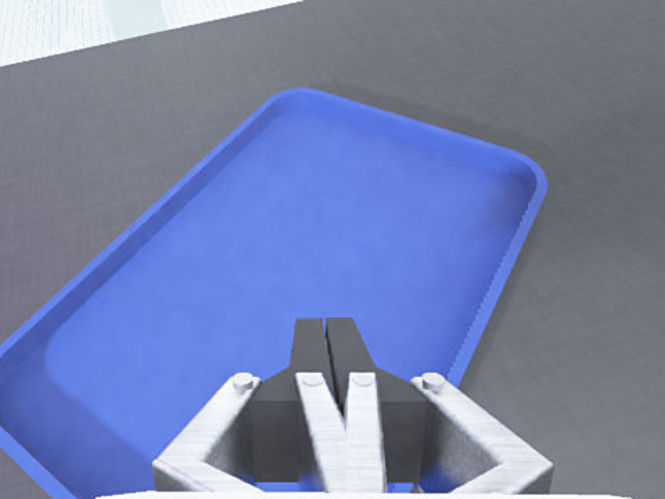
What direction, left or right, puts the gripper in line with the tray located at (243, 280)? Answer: Confirmed: left.
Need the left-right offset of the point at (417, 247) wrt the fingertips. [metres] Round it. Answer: Approximately 0.06 metres to the right.
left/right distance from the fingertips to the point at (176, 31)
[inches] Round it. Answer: Maybe 5 inches to the left.
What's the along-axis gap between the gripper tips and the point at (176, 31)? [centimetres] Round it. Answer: 35 centimetres forward.
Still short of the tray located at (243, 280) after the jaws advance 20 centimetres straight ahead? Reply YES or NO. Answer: NO.
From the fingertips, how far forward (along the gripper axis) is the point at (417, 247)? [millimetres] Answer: About 119 millimetres along the axis.
